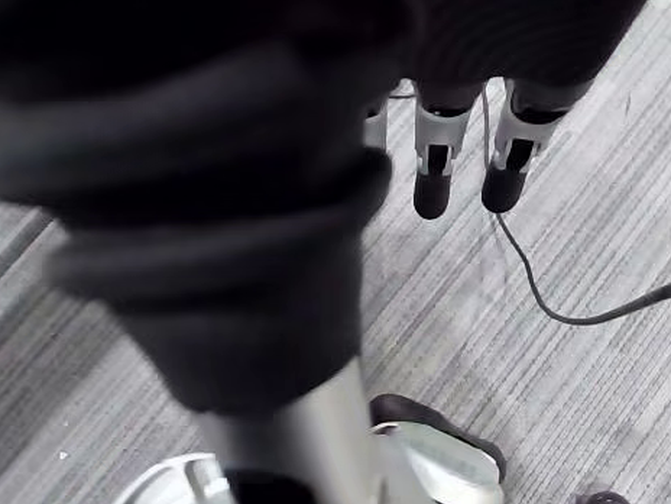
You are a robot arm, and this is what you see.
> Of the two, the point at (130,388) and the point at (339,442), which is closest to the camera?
The point at (339,442), I think.
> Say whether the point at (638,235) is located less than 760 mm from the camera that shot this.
yes
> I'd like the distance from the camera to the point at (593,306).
Looks like 568 mm.
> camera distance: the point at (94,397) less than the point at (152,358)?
no
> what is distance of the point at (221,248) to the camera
Roughly 88 mm.
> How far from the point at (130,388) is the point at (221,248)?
Roughly 593 mm in a straight line.
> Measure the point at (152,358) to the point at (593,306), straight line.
approx 607 mm
